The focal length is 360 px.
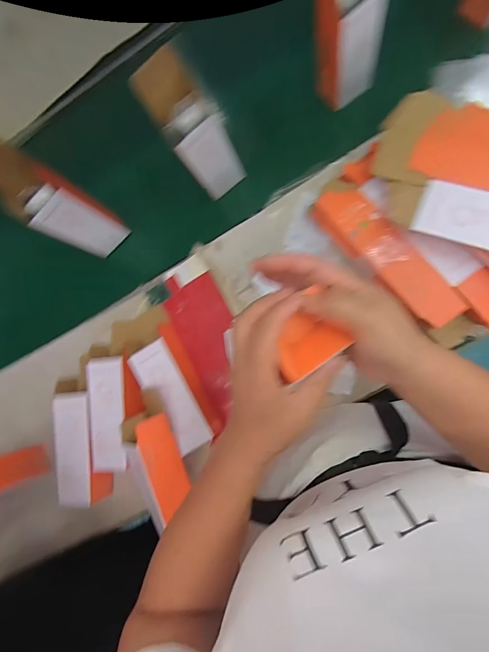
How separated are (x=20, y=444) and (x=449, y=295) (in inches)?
29.91

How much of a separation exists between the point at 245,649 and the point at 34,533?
62.0 centimetres

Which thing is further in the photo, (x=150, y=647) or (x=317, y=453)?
(x=317, y=453)

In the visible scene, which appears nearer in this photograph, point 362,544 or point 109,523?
point 362,544

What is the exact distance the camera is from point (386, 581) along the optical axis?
0.19 metres

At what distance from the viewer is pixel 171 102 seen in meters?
0.44

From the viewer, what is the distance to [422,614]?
172mm

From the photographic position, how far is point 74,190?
530 millimetres

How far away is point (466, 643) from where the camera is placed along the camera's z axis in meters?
0.16

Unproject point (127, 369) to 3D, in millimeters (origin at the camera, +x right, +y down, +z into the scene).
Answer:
(-188, 69, 574)

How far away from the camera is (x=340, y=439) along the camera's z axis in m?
0.39

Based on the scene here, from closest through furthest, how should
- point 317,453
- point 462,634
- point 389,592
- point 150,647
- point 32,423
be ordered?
point 462,634 < point 389,592 < point 150,647 < point 317,453 < point 32,423

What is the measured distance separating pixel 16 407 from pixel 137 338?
0.29 metres

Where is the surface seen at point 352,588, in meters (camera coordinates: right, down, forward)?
(0.058, 0.140, 0.191)

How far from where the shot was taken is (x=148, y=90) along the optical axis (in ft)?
1.40

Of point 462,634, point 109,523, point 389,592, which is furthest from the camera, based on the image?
point 109,523

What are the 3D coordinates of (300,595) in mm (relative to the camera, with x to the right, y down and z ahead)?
(31, 149, 197)

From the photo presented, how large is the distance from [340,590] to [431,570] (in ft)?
0.16

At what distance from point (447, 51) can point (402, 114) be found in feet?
0.87

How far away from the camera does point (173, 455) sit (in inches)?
20.80

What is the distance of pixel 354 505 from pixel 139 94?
480 millimetres

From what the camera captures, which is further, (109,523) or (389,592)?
(109,523)

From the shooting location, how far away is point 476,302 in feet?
1.42
